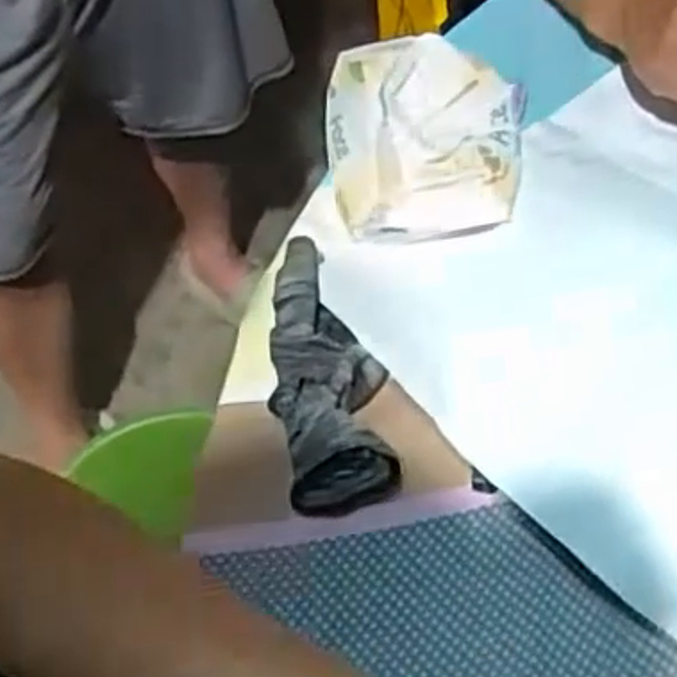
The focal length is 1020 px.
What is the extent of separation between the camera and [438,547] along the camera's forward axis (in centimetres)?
52.6

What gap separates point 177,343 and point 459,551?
1.133m

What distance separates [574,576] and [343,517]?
12.0 cm

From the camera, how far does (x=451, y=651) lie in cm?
51.0

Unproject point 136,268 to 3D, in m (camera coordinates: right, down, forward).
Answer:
(-0.291, -0.101, 1.480)

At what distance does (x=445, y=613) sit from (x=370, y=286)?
0.187 m

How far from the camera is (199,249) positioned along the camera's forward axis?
5.205 ft

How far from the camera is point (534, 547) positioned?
1.695ft

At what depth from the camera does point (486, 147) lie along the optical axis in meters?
0.605

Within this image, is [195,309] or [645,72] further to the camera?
[195,309]

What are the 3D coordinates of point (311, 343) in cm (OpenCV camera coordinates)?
(-1.4, 0.3, 54.9)

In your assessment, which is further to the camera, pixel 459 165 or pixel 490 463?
pixel 459 165

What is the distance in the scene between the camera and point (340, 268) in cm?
59.8

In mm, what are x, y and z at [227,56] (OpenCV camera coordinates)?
(-119, -303, 1090)

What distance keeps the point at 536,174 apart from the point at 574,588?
251 mm

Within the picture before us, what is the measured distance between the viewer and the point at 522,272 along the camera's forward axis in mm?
570

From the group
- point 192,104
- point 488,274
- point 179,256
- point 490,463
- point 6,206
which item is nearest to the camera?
point 490,463

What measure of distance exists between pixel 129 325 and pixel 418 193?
3.237ft

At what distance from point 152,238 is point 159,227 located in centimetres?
2.0

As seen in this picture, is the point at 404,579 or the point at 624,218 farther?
the point at 624,218

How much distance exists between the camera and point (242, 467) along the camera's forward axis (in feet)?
1.830

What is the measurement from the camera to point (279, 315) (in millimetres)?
566

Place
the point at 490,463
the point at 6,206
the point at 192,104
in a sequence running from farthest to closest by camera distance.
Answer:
the point at 192,104
the point at 6,206
the point at 490,463
